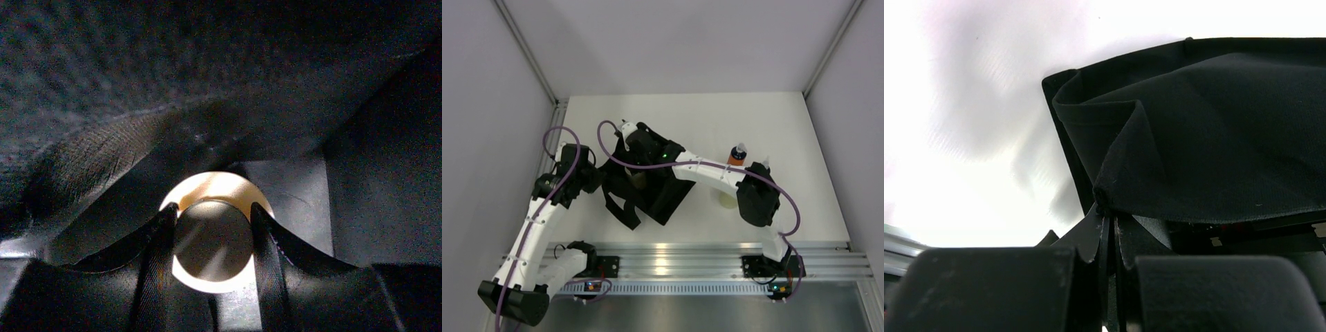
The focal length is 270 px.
which farther pixel <348, 255> or pixel <284, 216>: Pixel <284, 216>.
depth reading for pixel <292, 181>: 27 centimeters.
estimated depth of pixel <359, 253>: 22 centimeters.
lens-to-pixel <199, 238> distance: 9 centimeters.
pixel <297, 193> camera distance: 27 centimeters.
pixel <331, 249> / pixel <348, 255> distance: 3 centimeters.
true distance pixel <284, 216> to pixel <199, 238>: 19 centimeters.
spatial distance pixel <292, 181> to pixel <359, 253>: 9 centimeters.
